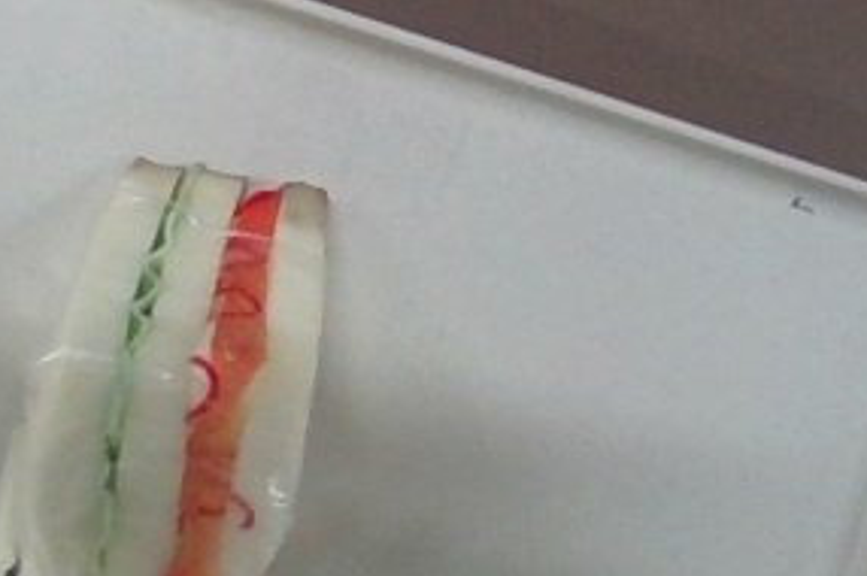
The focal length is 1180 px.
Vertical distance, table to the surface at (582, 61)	0.0 centimetres.
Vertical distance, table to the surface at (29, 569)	4.7 centimetres.
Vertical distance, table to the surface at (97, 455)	4.8 centimetres.
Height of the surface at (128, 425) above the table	4.8 centimetres.
